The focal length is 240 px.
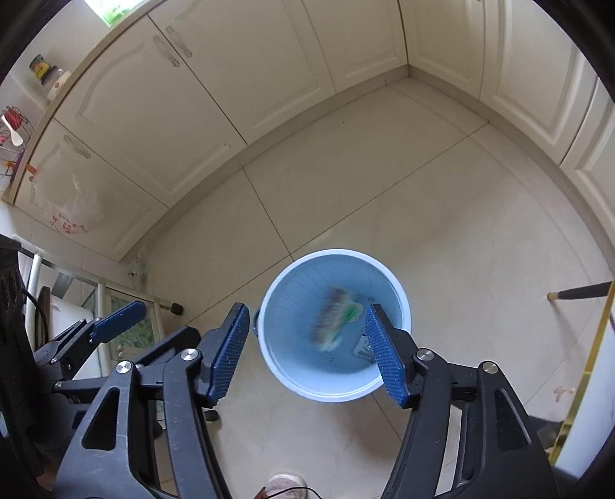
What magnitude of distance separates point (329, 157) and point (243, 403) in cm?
86.8

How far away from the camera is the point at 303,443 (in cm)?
48.6

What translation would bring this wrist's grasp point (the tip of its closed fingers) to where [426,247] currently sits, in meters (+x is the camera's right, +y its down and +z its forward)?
(0.322, -0.038, 0.450)

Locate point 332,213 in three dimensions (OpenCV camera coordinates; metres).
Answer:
(0.084, -0.107, 0.721)

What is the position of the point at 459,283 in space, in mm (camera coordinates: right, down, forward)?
(394, 91, 511)

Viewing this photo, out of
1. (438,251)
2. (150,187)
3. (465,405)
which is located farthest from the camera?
(150,187)

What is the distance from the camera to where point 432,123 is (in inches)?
28.51

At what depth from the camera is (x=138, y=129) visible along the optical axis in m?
0.587

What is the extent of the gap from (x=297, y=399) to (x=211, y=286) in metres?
0.470

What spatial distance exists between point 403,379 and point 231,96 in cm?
89.0

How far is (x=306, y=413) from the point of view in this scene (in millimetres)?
521

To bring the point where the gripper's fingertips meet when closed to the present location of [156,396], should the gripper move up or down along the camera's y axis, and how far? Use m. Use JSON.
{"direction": "down", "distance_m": 0.022}

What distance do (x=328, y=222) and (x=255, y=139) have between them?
0.486 meters

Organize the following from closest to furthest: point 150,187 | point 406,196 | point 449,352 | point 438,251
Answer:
point 449,352
point 438,251
point 406,196
point 150,187

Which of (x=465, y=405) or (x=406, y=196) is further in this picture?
(x=406, y=196)

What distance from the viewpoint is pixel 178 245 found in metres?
0.915

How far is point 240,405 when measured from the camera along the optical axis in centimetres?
58.3

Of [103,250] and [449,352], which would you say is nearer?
[449,352]

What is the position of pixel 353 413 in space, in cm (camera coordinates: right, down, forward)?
(12.1, 41.7, 48.7)

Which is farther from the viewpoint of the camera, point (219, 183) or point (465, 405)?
point (219, 183)

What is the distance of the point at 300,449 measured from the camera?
47.9cm

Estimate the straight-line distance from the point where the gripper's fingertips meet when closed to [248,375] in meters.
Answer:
0.618

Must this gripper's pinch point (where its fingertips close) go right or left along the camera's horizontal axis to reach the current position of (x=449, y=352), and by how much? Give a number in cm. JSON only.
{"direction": "right", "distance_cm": 35.0}

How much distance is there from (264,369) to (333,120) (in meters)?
0.954

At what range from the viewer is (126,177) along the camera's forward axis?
0.692 metres

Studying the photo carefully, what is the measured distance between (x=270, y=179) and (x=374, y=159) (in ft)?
1.283

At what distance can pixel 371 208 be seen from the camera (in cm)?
68.1
